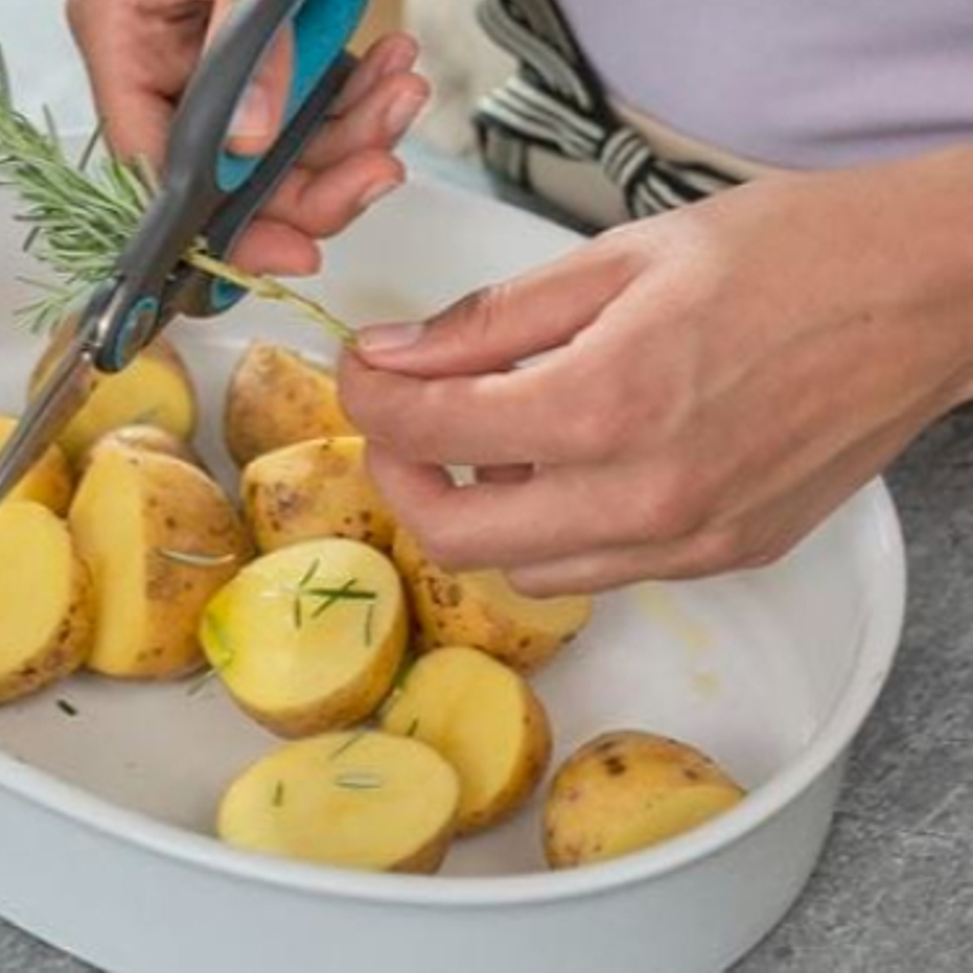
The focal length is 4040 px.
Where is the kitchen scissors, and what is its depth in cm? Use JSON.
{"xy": [209, 178], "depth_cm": 103.1}
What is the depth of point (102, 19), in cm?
112.1
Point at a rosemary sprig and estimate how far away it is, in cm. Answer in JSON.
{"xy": [19, 162], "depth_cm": 106.8}
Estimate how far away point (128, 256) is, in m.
1.025
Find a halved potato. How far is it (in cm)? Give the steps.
Position in the image: (347, 805)
Opposite edges: (222, 802), (456, 805)
Apparent span = √((456 − 222)² + (805 − 802)²) = 234 px
Actual span ≈ 5.8 cm
Depth = focal length × actual span ÷ apparent span = 4040 × 5.8 ÷ 234 = 100.1 cm
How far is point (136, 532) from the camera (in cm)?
105.4
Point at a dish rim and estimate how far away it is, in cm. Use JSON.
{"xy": [178, 836], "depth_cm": 94.9}
